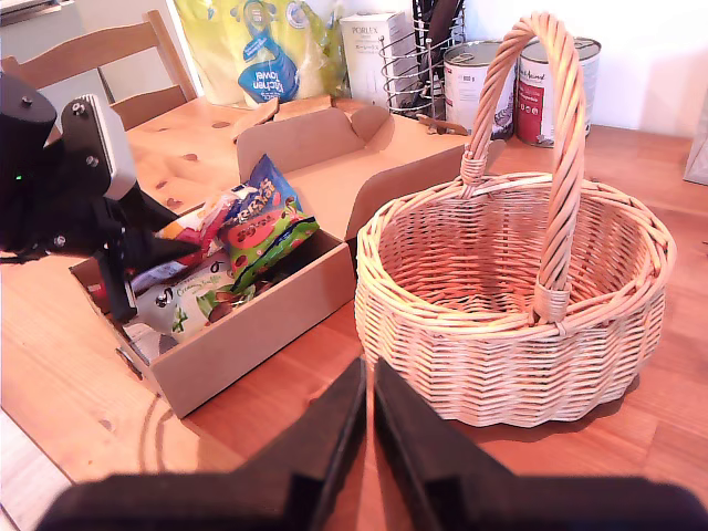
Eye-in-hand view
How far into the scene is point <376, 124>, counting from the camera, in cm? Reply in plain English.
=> 64.3 cm.
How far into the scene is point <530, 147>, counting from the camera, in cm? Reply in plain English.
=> 70.1 cm.
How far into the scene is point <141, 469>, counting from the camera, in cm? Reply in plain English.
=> 38.5 cm.
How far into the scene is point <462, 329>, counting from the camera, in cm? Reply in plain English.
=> 29.3 cm.
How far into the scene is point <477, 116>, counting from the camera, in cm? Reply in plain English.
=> 38.3 cm.
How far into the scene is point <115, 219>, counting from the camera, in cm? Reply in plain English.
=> 37.8 cm.
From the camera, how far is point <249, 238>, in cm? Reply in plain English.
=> The camera is 48.7 cm from point <249, 238>.
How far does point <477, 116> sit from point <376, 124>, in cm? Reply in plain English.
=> Straight line: 27.8 cm.
